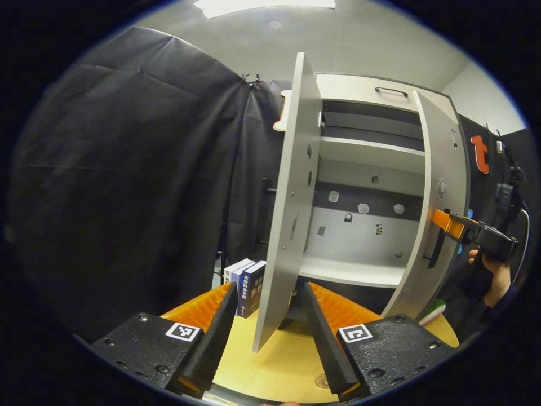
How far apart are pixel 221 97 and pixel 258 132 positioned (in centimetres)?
24.9

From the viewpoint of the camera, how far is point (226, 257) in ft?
2.533

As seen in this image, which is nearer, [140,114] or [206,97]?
[140,114]

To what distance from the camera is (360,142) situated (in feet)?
1.489

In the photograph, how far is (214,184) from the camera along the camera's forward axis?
68.8 centimetres

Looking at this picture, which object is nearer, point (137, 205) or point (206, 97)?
point (137, 205)

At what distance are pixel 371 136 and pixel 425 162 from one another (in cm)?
28.5

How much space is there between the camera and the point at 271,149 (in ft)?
2.290

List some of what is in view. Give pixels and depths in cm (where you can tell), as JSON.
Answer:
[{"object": "white cabinet", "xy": [364, 270], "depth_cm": 47.7}, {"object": "table", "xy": [279, 367]}]

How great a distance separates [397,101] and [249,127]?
591 mm

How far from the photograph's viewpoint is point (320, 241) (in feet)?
2.316

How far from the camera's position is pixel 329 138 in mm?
485

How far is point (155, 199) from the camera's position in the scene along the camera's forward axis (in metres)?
0.498

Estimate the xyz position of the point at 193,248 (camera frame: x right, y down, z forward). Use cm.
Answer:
(-31.2, 20.9, 66.0)

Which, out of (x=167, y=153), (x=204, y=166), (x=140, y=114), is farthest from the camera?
(x=204, y=166)

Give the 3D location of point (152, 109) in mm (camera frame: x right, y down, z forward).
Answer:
(-368, -330, 397)

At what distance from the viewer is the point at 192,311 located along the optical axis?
0.088 metres

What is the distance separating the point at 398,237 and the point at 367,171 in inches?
12.83
